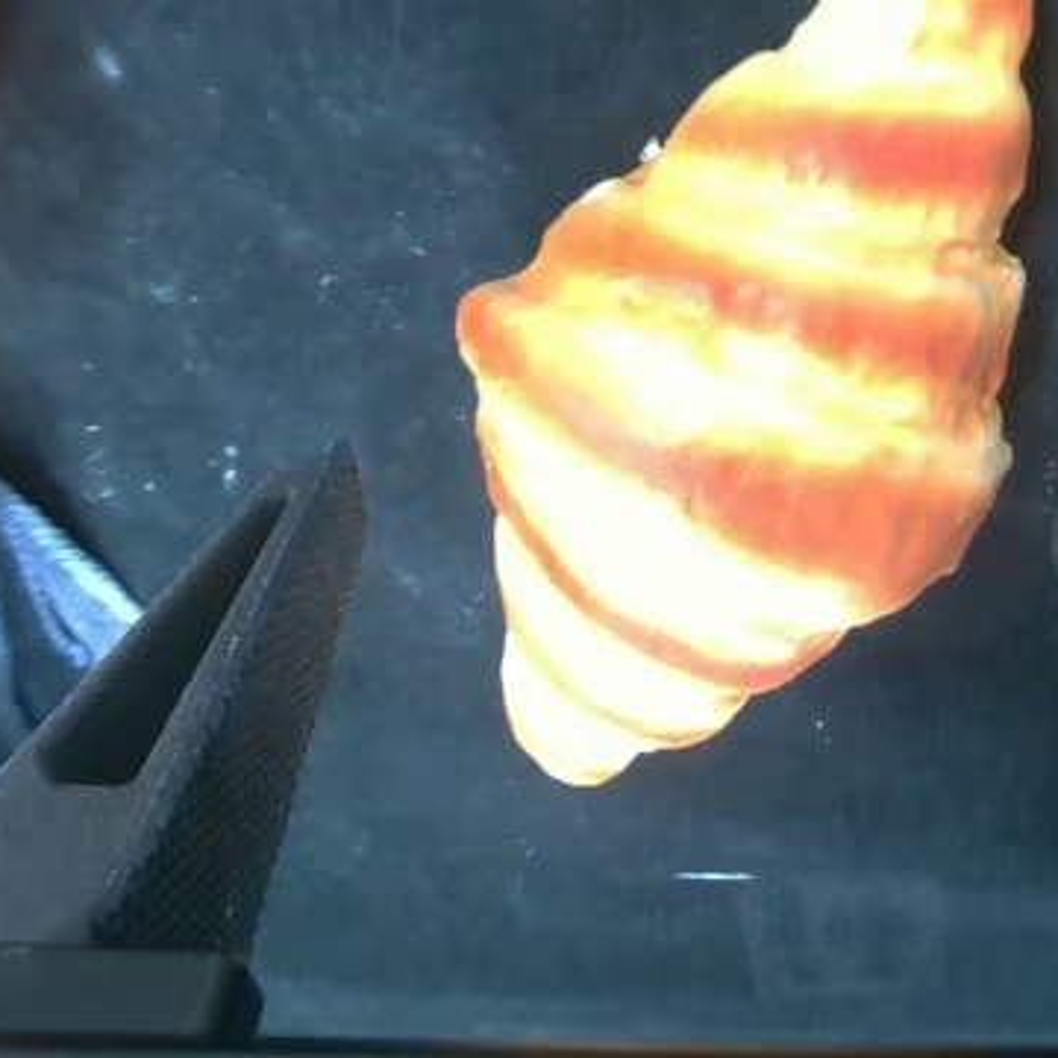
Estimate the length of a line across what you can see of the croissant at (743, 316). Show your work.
True span ≈ 9.3 cm
Endpoints: (743, 63), (743, 703)
Apparent span = 703 − 63 = 640 px
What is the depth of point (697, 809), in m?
0.223
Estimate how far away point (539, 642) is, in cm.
16.0
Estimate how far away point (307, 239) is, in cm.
16.0
